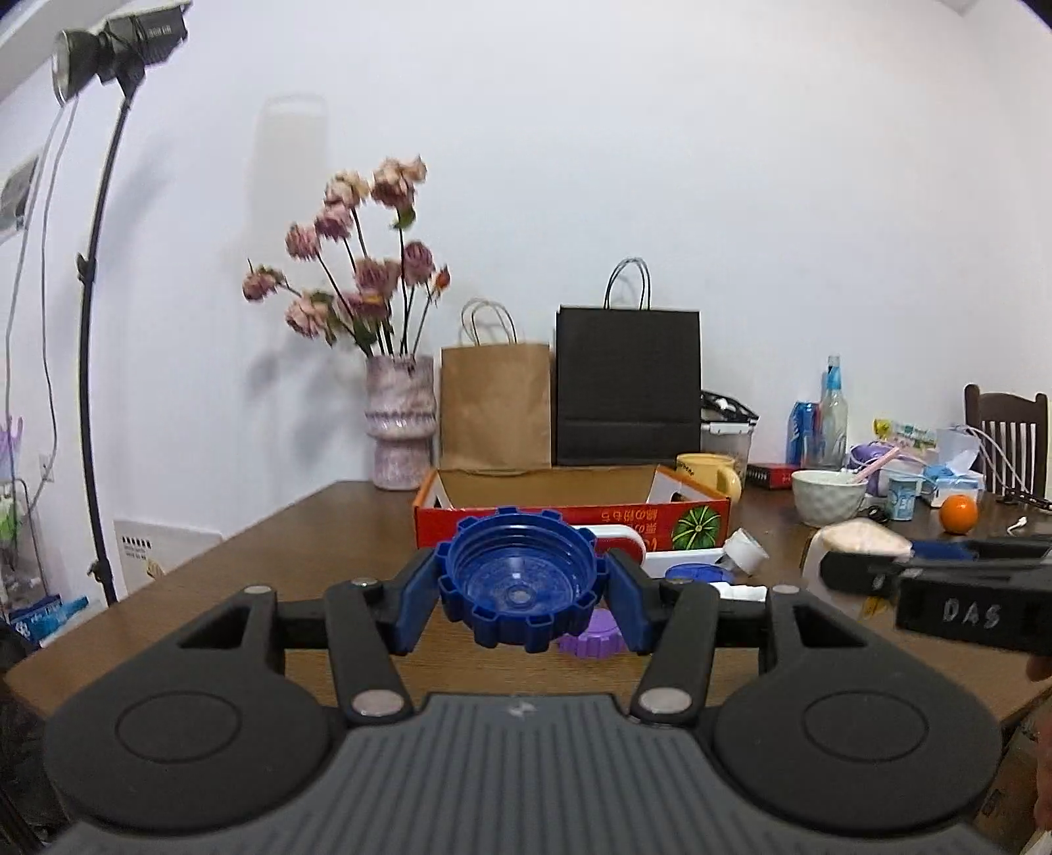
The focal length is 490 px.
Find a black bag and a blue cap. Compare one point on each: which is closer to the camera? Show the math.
Black bag: at (626, 366), depth: about 82.2 cm
Blue cap: at (524, 580), depth: about 14.2 cm
Depths: 14.2 < 82.2
Answer: blue cap
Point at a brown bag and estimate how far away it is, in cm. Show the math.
Pixel: (494, 414)
Edges: (440, 384), (549, 384)
Span in pixels = 549 - 440 = 109 px
Actual span: about 20.6 cm
Distance from the camera = focal length * actual span / span in pixels = 490 * 20.6 / 109 = 92.6 cm
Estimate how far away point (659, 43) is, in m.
0.842
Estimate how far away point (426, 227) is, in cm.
91.3
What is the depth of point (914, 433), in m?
0.846
